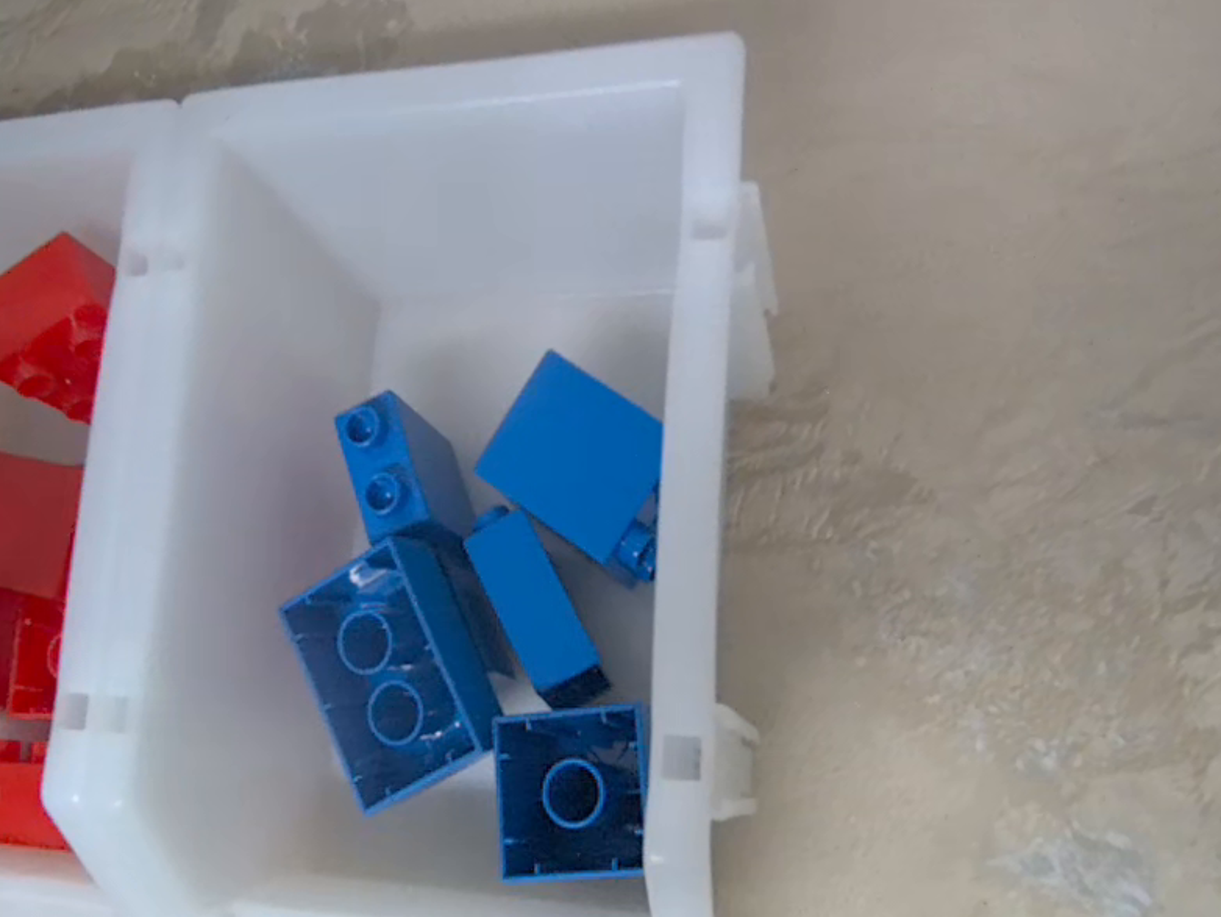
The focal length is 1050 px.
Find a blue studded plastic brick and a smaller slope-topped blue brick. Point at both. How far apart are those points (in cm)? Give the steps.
Blue studded plastic brick: pixel (384, 636), depth ≈ 23.5 cm
Smaller slope-topped blue brick: pixel (572, 760), depth ≈ 21.6 cm
Offset across the image ≈ 4.8 cm
Depth offset = 23.5 - 21.6 = 1.9 cm
Straight-line distance = √(offset across the image² + depth offset²) = √(4.8² + 1.9²) = 5.2 cm
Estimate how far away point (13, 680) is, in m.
0.276
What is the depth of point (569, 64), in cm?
20.2
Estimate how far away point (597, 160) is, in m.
0.218
